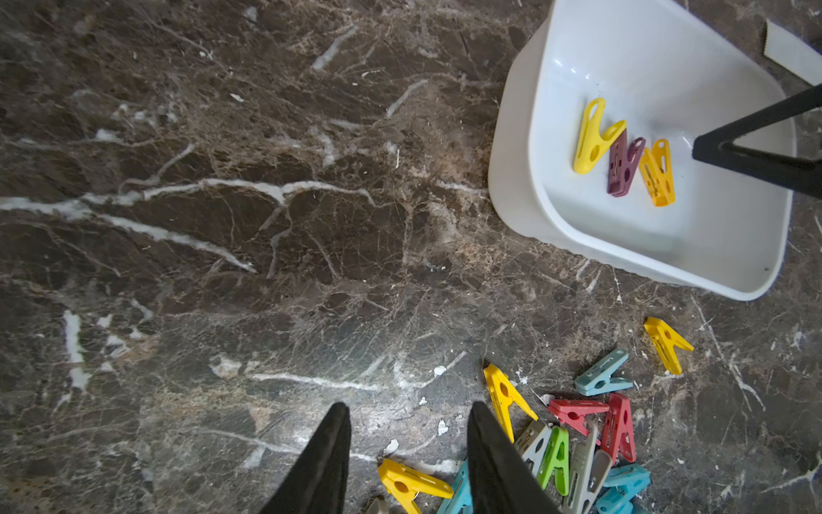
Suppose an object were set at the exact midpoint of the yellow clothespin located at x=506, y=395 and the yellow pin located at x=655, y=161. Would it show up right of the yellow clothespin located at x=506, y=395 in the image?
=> yes
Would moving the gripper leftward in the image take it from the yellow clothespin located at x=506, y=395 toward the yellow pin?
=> no
